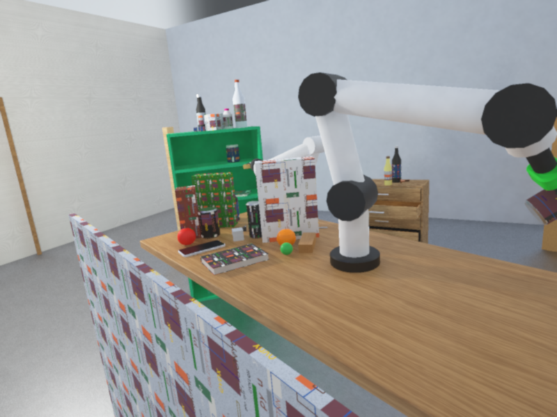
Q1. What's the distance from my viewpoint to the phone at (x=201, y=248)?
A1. 128 cm

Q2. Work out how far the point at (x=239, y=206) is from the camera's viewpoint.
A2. 268 cm

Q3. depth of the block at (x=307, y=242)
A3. 119 cm

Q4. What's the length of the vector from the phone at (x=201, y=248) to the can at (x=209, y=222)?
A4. 14 cm

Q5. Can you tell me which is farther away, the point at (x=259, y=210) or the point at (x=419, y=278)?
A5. The point at (x=259, y=210)

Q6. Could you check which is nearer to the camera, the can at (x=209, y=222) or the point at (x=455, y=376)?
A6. The point at (x=455, y=376)

